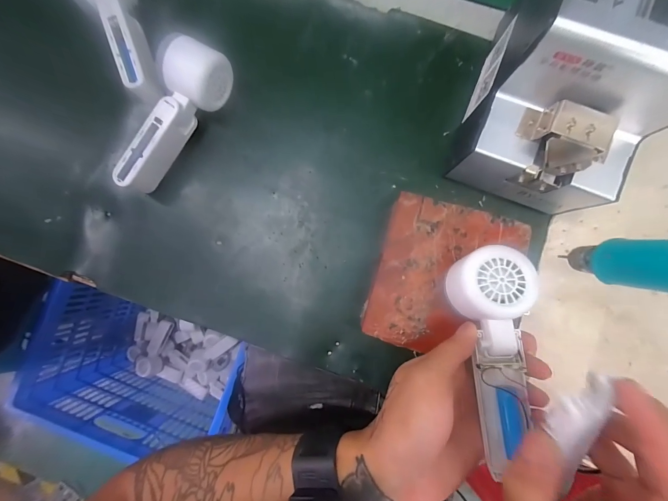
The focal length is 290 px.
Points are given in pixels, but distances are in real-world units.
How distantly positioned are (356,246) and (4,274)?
0.68 metres

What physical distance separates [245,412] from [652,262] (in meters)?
0.47

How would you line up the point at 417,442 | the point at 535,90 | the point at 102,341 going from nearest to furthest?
the point at 417,442
the point at 535,90
the point at 102,341

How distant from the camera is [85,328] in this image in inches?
28.33

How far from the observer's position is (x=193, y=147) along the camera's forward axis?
331mm

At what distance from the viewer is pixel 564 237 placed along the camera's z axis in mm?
316

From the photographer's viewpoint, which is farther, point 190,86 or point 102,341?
point 102,341

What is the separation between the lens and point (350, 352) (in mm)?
316

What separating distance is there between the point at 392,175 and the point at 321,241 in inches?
4.25

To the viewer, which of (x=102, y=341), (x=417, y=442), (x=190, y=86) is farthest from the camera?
(x=102, y=341)

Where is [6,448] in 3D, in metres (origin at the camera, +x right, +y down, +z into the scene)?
(-0.987, 0.599, 0.885)

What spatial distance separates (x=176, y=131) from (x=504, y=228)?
0.34 m

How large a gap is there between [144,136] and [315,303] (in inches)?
9.54

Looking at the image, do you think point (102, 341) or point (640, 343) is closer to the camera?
point (640, 343)

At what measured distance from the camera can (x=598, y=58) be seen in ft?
0.63

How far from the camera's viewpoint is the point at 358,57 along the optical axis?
0.33 metres

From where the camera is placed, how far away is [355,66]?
13.13 inches

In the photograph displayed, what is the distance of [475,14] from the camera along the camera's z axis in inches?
13.01

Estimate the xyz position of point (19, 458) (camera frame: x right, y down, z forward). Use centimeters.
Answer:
(-98.4, 64.9, 91.7)

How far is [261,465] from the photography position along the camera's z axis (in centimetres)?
23.0

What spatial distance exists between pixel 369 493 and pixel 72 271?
363 millimetres

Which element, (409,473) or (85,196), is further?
(85,196)

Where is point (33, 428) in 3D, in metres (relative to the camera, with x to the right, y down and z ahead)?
(-0.941, 0.556, 0.917)
